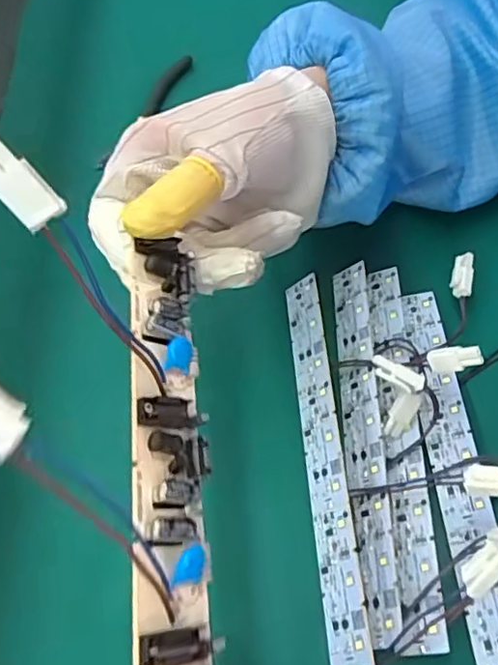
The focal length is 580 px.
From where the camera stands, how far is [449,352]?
0.885ft

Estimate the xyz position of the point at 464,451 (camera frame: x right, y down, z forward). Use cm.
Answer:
(11.1, 5.9, 28.9)

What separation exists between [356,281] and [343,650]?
0.182m

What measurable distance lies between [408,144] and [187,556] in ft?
0.738

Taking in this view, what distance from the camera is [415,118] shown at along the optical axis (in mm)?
288

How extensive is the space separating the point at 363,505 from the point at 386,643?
56 mm

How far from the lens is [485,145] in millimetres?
333

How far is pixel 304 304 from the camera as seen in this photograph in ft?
1.096

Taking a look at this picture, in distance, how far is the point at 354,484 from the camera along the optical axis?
290 mm

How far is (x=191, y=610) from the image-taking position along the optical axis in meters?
0.177

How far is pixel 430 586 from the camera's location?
0.854 ft

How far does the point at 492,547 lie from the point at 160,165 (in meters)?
0.198

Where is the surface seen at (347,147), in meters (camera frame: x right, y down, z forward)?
(0.050, -0.092, 0.273)

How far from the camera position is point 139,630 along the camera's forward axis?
0.167 meters

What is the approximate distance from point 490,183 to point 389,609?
0.242 meters

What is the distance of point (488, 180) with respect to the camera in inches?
13.22

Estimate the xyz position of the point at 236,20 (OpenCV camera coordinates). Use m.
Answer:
(-0.010, -0.374, 0.668)
